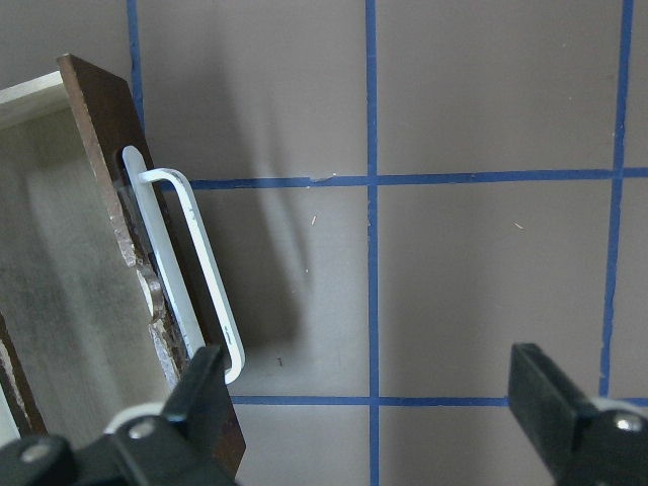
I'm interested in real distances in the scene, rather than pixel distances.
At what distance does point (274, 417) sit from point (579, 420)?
1.509ft

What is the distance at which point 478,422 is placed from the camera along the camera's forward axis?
507mm

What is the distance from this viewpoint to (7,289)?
47.5 cm

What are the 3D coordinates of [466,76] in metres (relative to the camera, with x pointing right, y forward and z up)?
(0.129, 0.456, 0.159)

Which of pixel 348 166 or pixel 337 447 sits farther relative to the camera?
pixel 337 447

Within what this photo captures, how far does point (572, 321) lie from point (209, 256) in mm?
367

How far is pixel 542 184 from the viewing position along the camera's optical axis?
46.6 cm

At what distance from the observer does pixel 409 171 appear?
0.474 m

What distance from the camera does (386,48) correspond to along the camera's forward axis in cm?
45.8

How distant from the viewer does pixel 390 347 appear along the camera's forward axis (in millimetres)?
502

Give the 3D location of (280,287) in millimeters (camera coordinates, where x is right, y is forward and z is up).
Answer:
(-54, 501, -49)

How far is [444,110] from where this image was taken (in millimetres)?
463

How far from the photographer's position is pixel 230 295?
505 millimetres

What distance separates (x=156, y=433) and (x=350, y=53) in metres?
0.429

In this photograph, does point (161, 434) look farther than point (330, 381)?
No

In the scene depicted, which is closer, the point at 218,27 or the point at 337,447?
the point at 218,27

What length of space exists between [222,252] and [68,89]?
223mm

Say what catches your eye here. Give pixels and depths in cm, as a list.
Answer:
- handle (211, 265): 36.8 cm
